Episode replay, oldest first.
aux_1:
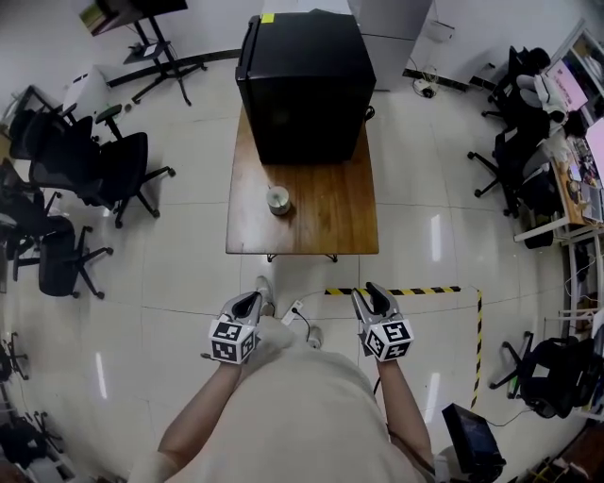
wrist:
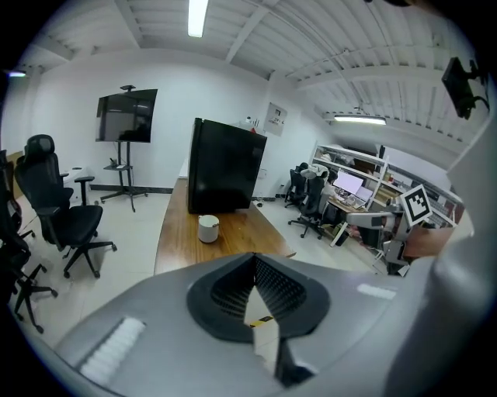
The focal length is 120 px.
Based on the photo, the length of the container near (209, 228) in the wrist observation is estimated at 0.116 meters.
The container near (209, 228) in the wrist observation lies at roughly 0.426 meters from the camera.
